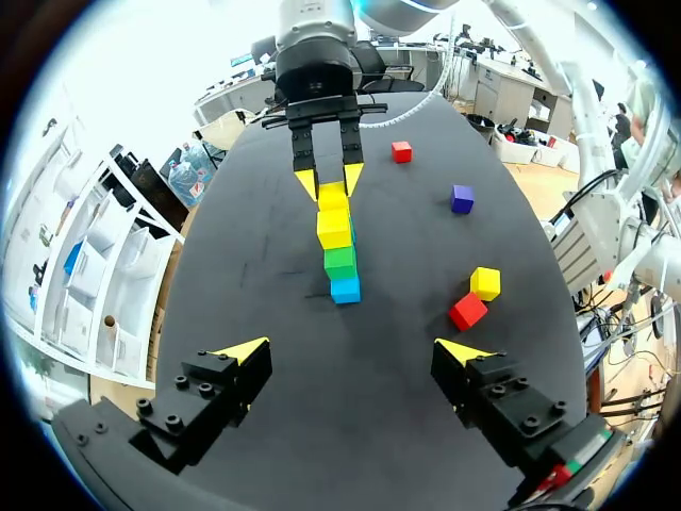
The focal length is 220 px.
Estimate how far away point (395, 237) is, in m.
0.307
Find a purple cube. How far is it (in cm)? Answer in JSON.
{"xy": [462, 194], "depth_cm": 29.3}
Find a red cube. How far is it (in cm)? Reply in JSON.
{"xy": [469, 309], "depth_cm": 21.4}
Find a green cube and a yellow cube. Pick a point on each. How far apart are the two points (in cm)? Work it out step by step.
Green cube: pixel (338, 260), depth ~ 23.1 cm
Yellow cube: pixel (334, 233), depth ~ 21.8 cm
Gap across the image ~ 2.6 cm
Depth gap = 23.1 - 21.8 = 1.3 cm
Total distance = sqrt(gap across the image**2 + depth gap**2) = sqrt(2.6**2 + 1.3**2) = 2.9 cm
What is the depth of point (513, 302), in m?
0.233
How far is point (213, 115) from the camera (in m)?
2.146
